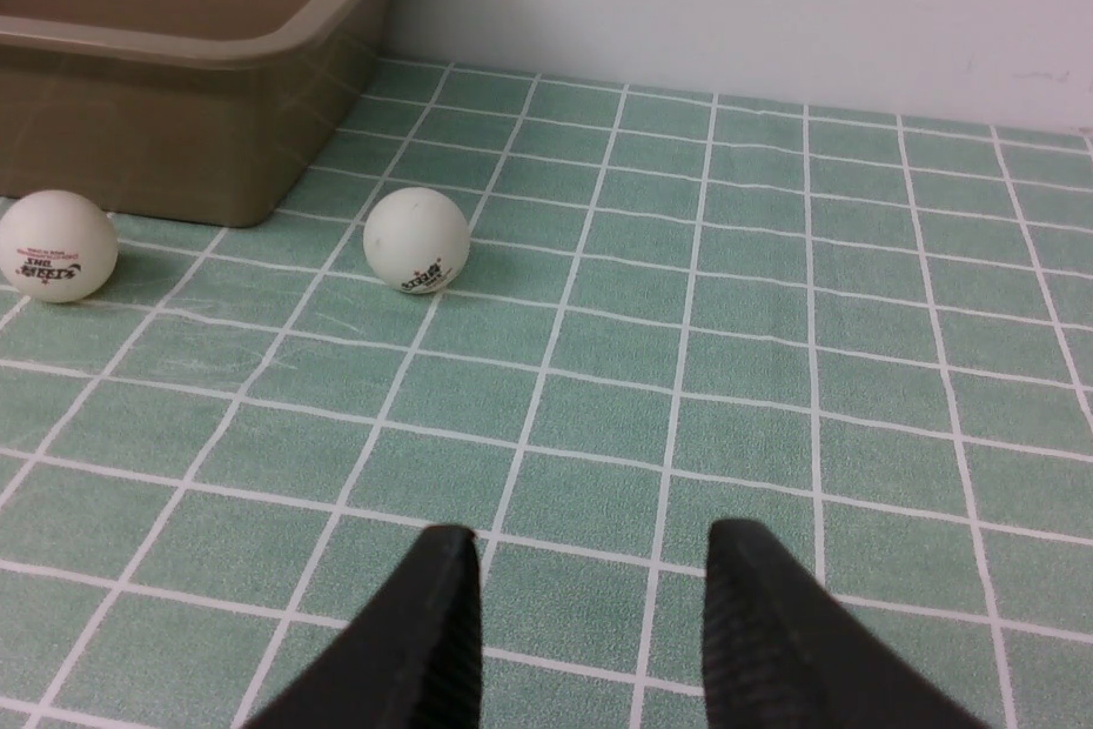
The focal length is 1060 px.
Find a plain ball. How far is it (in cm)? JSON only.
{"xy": [54, 233], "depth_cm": 37.3}
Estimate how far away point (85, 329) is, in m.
0.383
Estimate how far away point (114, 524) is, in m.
0.311
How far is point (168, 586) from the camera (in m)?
0.295
